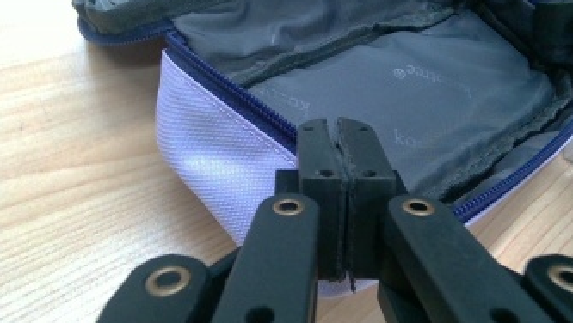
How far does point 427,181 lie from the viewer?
179mm

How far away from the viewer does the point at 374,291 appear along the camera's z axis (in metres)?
0.159

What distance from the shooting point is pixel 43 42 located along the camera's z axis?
0.205 meters

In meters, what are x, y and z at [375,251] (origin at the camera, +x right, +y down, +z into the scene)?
(0.020, 0.021, 0.084)

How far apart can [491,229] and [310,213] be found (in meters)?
0.157

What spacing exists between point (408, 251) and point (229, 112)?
3.14 inches

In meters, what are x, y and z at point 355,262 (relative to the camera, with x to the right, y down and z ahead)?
(0.016, 0.023, 0.086)

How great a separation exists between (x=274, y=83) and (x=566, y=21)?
16.0 cm

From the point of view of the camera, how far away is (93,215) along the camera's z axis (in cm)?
15.6

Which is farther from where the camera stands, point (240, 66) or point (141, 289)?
point (240, 66)

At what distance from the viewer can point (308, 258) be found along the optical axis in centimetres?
6.2

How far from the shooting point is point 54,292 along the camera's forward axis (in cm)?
13.8

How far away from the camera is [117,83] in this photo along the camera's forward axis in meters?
0.198

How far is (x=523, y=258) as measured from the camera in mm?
182

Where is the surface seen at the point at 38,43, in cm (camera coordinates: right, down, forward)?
(-13.1, -6.3, 20.4)

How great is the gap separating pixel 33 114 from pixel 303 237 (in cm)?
16.8

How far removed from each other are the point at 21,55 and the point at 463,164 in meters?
0.231

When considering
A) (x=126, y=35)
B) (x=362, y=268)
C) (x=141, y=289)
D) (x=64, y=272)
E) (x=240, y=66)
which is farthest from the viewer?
(x=240, y=66)

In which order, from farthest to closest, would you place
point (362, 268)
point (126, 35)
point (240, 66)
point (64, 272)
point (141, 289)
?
point (240, 66) → point (126, 35) → point (64, 272) → point (362, 268) → point (141, 289)

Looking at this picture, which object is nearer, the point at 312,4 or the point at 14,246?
the point at 14,246

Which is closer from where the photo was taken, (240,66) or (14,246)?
(14,246)

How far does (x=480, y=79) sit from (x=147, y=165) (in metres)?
0.193

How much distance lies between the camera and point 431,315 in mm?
57
